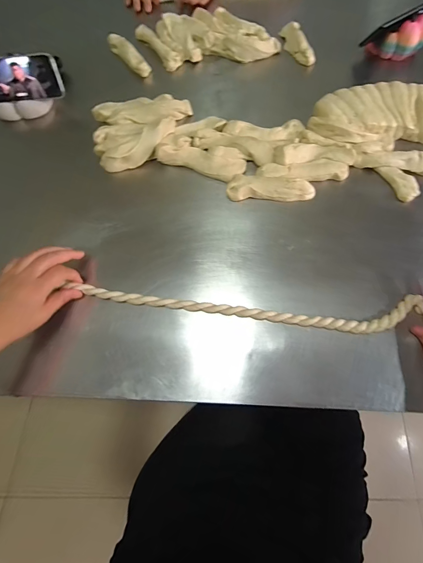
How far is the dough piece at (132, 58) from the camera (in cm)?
63.0
